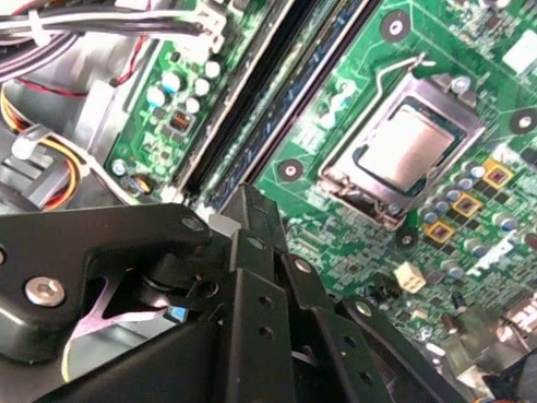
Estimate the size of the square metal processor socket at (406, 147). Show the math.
Actual size ≈ 3.3 cm
Edges: (384, 180), (427, 118)
Apparent size = √((427 − 384)² + (180 − 118)²) = 75 px
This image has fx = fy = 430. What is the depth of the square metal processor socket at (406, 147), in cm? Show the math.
Depth = focal length × actual size ÷ apparent size = 430 × 3.3 ÷ 75 = 18.9 cm
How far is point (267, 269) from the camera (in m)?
0.117
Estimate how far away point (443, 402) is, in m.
0.097
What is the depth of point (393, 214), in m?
0.221
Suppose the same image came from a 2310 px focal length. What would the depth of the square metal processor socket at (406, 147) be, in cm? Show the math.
Depth = focal length × actual size ÷ apparent size = 2310 × 3.3 ÷ 75 = 101.6 cm
